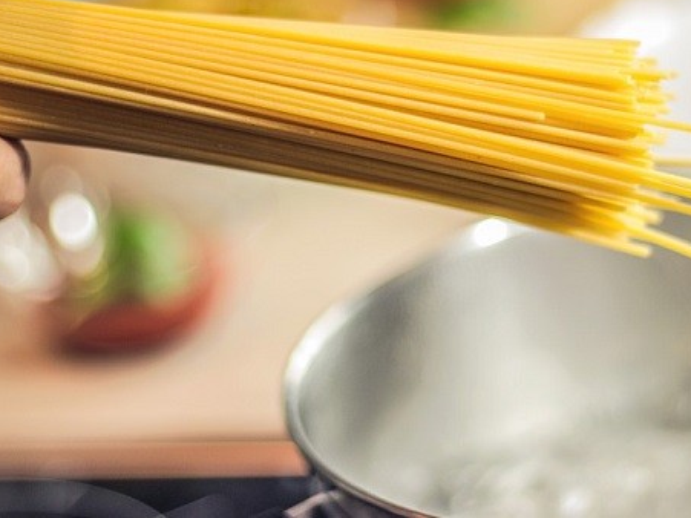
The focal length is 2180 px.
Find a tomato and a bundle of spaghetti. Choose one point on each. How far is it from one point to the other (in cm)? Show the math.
Tomato: pixel (143, 319), depth ≈ 76.5 cm
Bundle of spaghetti: pixel (356, 111), depth ≈ 49.7 cm
Difference in the image plane ≈ 10.3 cm
Depth difference = 76.5 - 49.7 = 26.8 cm
Total distance = √(difference in the image plane² + depth difference²) = √(10.3² + 26.8²) = 28.7 cm
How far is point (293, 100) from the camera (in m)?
0.497
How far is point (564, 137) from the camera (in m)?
0.492
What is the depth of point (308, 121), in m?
0.498
